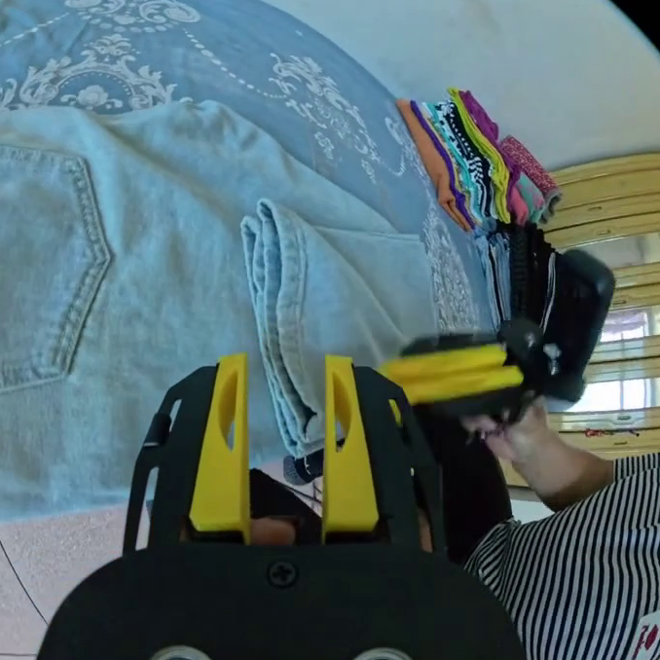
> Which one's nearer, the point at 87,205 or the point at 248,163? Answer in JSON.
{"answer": "point at 87,205"}
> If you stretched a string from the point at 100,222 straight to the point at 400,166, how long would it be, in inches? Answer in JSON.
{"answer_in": 46.7}
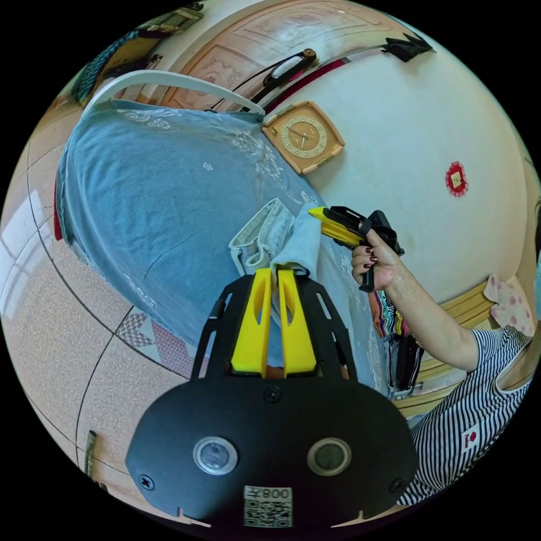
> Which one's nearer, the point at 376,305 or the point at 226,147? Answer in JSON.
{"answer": "point at 226,147"}
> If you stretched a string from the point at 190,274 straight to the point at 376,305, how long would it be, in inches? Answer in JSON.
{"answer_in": 86.4}
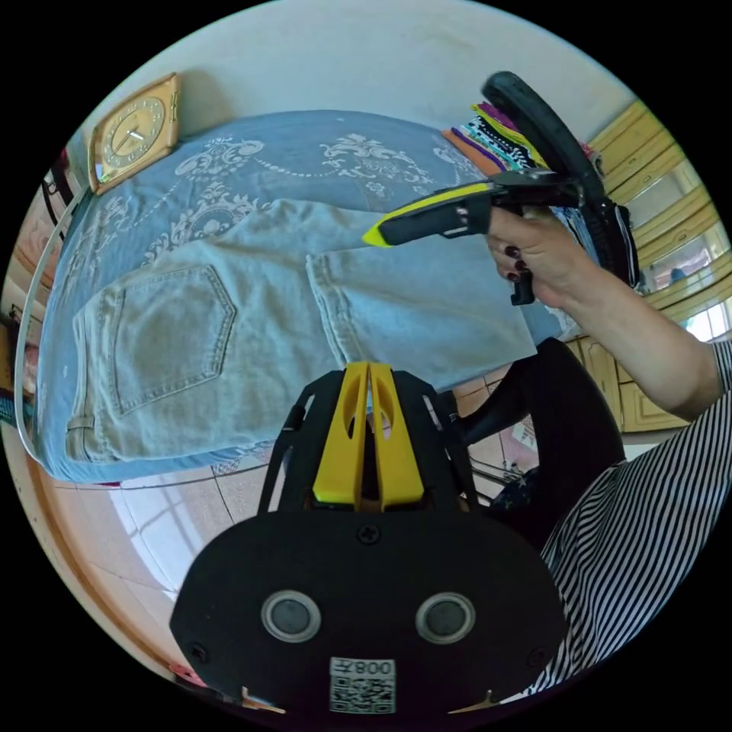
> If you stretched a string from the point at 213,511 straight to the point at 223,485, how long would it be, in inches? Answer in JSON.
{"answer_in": 10.1}
